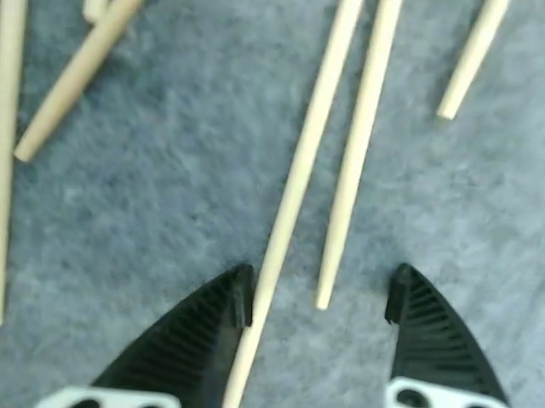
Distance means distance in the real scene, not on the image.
Between the spot at (276, 220) and the spot at (530, 27), the distance is 10.1 centimetres.
The depth of the spot at (530, 27) is 12.1 centimetres.
In camera coordinates, the spot at (253, 235) has a depth of 12.8 centimetres.
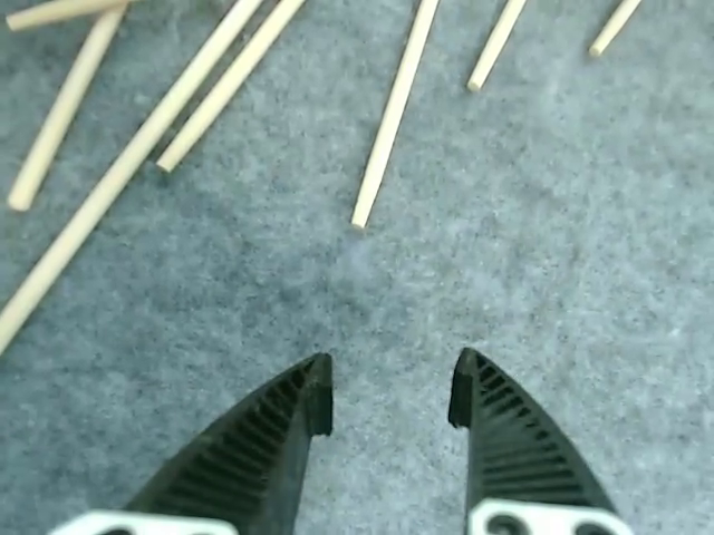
Between the spot at (434, 412) and the spot at (174, 427), the distance is 7.9 centimetres.
The depth of the spot at (165, 503) is 7.9 centimetres.
In camera coordinates, the spot at (493, 278) has a depth of 17.7 centimetres.
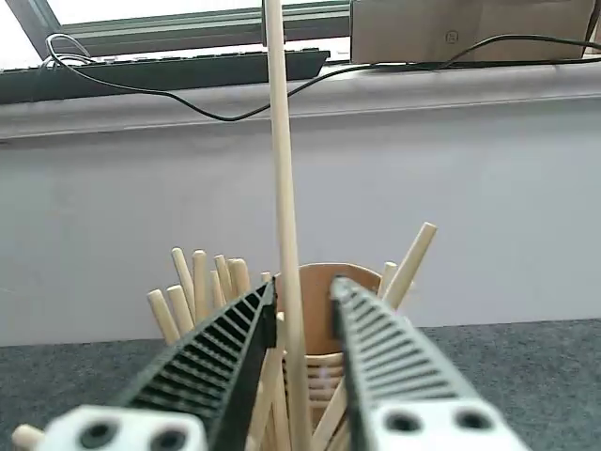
Between the spot at (402, 36) and the spot at (543, 224), the distance is 25.5 centimetres.
The depth of the spot at (38, 256) is 49.3 centimetres.
In camera coordinates, the spot at (383, 393) has a depth of 8.2 centimetres.
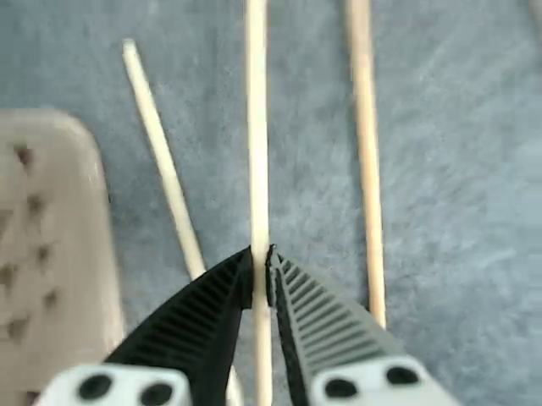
Between the spot at (463, 324) and the spot at (46, 351), the distance is 15.1 centimetres.
The depth of the spot at (46, 351) is 12.5 centimetres.
In camera coordinates, the spot at (245, 376) has a depth of 16.5 centimetres.
